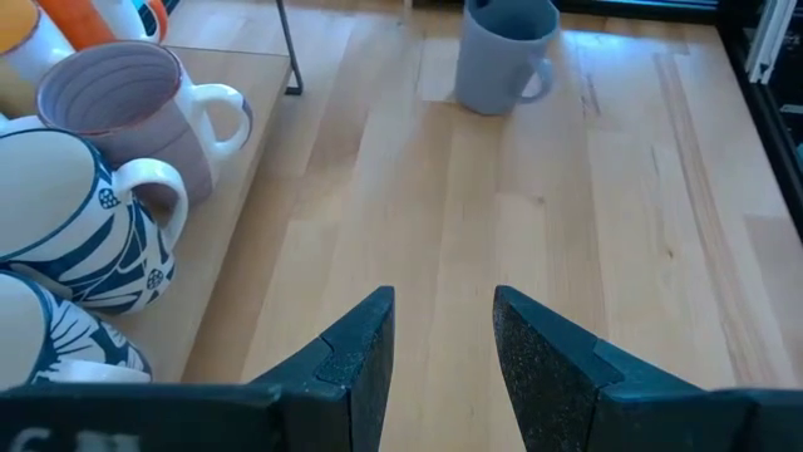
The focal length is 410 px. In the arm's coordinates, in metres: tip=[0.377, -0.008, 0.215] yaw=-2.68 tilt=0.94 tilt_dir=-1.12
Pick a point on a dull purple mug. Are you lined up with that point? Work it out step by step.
Dull purple mug: pixel (118, 94)
Spot straight below the gripper: (413, 425)
Offset right in the image ≈ -0.214 m
Offset up in the image ≈ 0.192 m
Image right, in the arm's axes = (cos(yaw), sin(yaw)) = (cos(-2.68), sin(-2.68)) = (-0.895, -0.445)
Image up, in the arm's axes = (-sin(yaw), cos(yaw)) = (0.445, -0.895)
Move = offset right × image right + offset up × image up = -0.214 × (-0.895, -0.445) + 0.192 × (0.445, -0.895) = (0.277, -0.077) m
Goal = tip + move = (0.377, -0.008) + (0.277, -0.077) = (0.654, -0.085) m
Distance to move = √(0.277² + (-0.077)²) = 0.288 m
Lined up (within 0.02 m)? 0.288 ≥ 0.02, so no
